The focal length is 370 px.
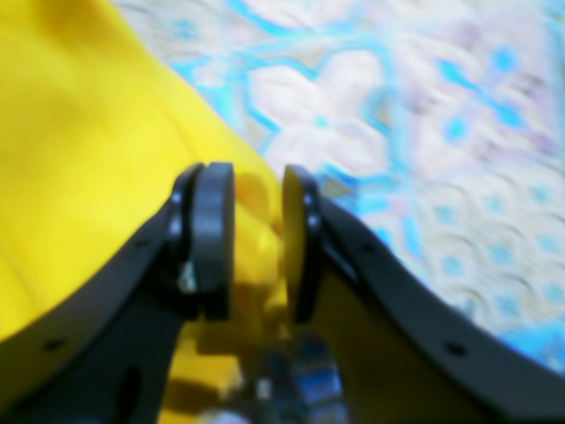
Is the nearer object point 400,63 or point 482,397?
point 482,397

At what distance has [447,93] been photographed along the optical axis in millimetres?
210

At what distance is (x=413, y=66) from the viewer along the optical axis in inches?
8.23

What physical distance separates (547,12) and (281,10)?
6.02 inches

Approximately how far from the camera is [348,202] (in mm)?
205

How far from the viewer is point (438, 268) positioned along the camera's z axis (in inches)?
8.17

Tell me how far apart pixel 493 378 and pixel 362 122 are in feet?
0.565

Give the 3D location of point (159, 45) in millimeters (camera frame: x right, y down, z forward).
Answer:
(-65, -88, 192)

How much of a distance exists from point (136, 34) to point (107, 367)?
0.602 feet

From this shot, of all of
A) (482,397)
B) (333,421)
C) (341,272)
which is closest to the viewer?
(482,397)

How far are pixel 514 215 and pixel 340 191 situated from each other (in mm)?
97

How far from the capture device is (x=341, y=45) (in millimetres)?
207

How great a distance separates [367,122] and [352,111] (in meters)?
0.010

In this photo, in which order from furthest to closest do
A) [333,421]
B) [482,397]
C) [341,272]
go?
[333,421]
[341,272]
[482,397]

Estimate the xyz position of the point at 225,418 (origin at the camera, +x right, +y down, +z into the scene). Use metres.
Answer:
(-0.029, 0.104, 0.187)

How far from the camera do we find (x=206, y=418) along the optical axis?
185mm

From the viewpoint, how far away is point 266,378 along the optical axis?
0.619 feet

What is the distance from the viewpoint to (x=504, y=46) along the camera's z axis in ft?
0.713

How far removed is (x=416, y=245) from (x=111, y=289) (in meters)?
0.174

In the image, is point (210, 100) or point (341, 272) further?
point (210, 100)

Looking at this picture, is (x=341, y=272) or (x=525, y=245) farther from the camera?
(x=525, y=245)

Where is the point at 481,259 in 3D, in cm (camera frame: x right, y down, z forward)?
(10.7, 2.6, 21.1)

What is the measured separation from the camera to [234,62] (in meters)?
0.199
